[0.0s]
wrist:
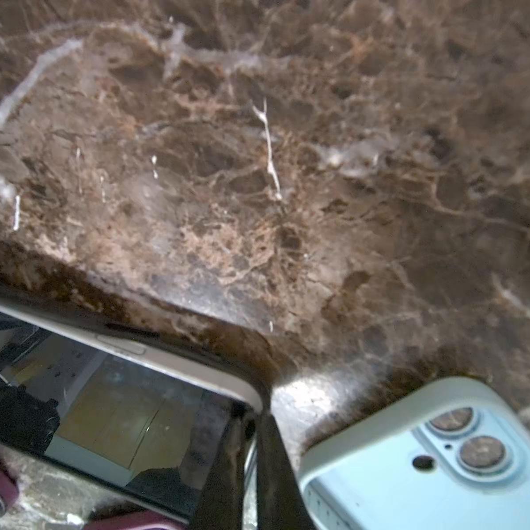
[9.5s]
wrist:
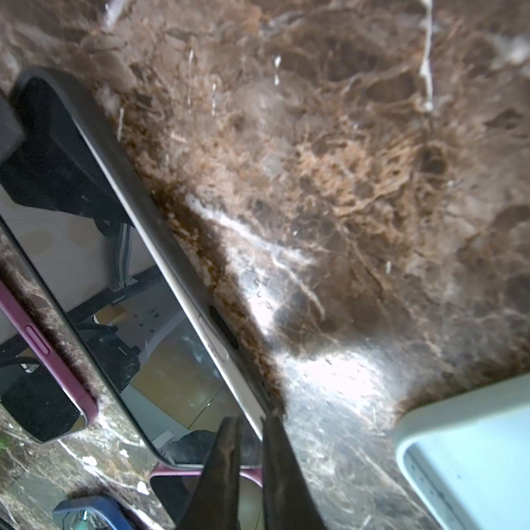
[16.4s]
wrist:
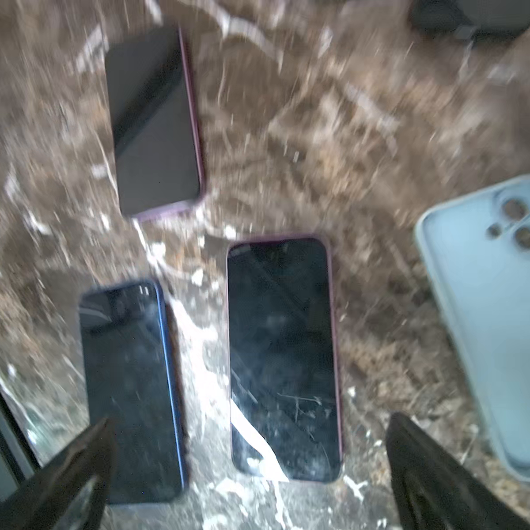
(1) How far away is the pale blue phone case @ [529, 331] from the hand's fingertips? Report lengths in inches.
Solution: The gap is 7.1 inches.
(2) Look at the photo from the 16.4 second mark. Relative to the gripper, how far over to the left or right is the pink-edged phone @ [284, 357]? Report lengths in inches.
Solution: It's 0.9 inches right.
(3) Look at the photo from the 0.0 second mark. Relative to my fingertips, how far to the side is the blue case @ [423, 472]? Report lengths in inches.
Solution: 2.4 inches right to line up with the blue case @ [423, 472].
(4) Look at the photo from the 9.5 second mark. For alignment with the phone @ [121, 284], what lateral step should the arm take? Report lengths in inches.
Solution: About 2.0 inches left, I think.
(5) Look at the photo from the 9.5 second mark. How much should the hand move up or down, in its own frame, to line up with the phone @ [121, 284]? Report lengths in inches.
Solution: Go 1.0 inches up.
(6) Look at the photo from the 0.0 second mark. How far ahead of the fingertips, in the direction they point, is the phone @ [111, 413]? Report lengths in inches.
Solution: Approx. 0.6 inches.
